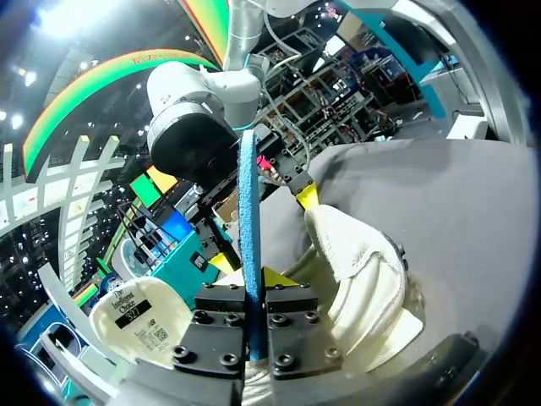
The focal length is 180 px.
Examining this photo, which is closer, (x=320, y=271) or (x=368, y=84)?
(x=320, y=271)

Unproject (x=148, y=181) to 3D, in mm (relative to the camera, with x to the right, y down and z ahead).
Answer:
(-4183, -756, 5478)

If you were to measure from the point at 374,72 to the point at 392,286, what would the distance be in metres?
5.267

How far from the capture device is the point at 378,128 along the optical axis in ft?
7.017

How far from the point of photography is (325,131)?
2145 mm

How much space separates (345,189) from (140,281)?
38.6cm

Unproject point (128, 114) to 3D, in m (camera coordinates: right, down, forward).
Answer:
(-3.963, -2.572, 3.652)

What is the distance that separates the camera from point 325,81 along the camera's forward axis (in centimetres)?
199.2

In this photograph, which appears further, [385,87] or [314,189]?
[385,87]

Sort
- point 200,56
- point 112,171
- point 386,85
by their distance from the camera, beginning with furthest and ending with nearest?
1. point 112,171
2. point 200,56
3. point 386,85

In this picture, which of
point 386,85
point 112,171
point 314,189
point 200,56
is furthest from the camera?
point 112,171

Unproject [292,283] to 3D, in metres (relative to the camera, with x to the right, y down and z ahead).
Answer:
(0.015, 0.043, 0.087)

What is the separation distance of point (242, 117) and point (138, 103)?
553.2cm

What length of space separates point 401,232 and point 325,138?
7.606 ft

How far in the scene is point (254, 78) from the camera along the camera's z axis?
27.7 centimetres

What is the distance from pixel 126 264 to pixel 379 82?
9.053 metres

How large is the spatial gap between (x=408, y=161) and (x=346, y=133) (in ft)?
7.511

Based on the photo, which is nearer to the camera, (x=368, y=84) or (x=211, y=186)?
(x=211, y=186)

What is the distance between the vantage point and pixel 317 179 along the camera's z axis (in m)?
0.560

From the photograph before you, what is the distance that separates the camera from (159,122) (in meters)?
0.117

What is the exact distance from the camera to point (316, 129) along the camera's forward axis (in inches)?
85.77

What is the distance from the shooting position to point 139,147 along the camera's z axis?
15.943 ft

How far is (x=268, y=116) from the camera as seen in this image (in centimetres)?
210.2
